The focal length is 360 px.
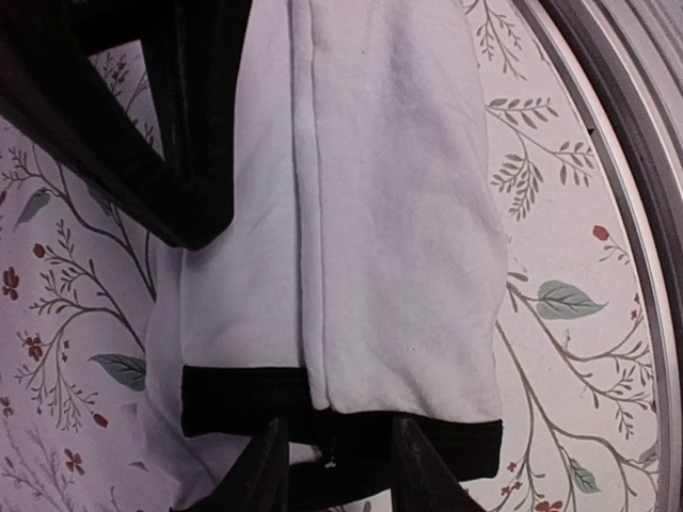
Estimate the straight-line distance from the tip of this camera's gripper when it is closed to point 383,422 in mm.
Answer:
13

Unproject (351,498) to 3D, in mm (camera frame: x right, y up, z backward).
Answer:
(4, -87, -107)

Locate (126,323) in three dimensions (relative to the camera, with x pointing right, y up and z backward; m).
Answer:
(-0.084, -0.029, -0.126)

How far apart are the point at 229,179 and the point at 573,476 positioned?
170mm

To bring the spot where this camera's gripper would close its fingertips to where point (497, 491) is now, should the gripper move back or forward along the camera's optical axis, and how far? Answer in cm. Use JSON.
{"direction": "forward", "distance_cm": 1.9}

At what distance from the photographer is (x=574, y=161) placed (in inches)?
4.84

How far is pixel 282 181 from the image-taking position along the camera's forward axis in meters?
0.106

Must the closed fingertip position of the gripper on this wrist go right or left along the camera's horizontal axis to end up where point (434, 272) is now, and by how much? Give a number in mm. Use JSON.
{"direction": "right", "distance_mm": 26}

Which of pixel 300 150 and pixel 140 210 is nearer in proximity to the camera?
pixel 140 210

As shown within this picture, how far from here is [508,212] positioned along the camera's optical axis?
12.3 cm

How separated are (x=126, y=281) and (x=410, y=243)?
0.108 meters

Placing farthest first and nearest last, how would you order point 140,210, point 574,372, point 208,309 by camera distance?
point 574,372
point 208,309
point 140,210

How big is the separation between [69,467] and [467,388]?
0.181 metres

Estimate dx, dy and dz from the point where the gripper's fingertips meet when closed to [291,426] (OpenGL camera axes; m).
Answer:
(-0.014, 0.002, -0.001)

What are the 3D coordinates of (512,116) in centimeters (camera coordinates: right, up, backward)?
(6.9, 5.3, -12.6)

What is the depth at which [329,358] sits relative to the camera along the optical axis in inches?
3.79

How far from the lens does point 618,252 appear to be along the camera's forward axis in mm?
119

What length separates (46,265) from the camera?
0.130 meters

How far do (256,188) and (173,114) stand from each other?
0.034 metres

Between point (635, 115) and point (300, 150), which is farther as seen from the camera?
point (635, 115)

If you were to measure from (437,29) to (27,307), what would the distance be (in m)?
0.210

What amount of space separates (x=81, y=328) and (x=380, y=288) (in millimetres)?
126

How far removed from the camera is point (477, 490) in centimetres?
11.3

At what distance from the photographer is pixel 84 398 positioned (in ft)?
0.406

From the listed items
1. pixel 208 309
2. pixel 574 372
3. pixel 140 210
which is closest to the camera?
pixel 140 210

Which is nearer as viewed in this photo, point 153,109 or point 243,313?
point 243,313

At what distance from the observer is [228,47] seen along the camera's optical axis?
0.070 metres
